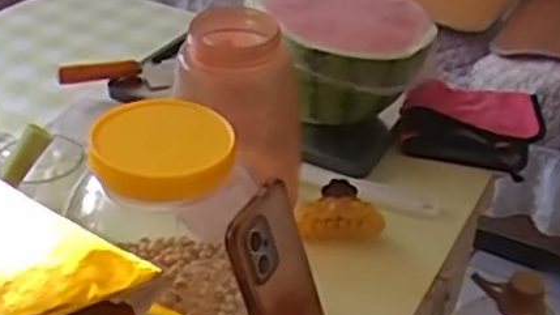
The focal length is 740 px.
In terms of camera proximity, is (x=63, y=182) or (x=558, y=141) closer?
(x=63, y=182)

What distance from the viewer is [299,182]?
753 millimetres

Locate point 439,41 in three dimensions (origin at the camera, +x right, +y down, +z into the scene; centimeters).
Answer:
(27.2, -19.8, 124.4)

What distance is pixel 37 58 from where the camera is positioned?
0.974 metres

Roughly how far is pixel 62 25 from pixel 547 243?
0.908 m

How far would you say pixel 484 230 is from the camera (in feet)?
4.505

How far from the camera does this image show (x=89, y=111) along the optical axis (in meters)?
0.876

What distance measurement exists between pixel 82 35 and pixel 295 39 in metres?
0.425

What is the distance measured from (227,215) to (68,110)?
1.149 ft

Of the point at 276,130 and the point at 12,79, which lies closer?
the point at 276,130

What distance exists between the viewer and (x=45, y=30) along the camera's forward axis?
1070 mm

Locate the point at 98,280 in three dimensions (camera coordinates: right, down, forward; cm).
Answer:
(-10.6, 7.2, 43.6)

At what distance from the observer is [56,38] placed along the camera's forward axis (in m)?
1.050

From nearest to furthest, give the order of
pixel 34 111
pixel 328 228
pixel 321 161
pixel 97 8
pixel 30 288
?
pixel 30 288, pixel 328 228, pixel 321 161, pixel 34 111, pixel 97 8

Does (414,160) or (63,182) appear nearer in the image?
(63,182)

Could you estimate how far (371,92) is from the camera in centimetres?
74.7

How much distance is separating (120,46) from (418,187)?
448mm

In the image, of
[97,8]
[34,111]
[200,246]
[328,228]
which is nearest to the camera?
[200,246]

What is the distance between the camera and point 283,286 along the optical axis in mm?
521

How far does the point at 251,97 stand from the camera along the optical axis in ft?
2.106

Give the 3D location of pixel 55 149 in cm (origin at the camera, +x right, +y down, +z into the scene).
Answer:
(-20.9, -0.7, 69.5)

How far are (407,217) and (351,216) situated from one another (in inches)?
3.09

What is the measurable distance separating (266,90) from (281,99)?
2.5 centimetres
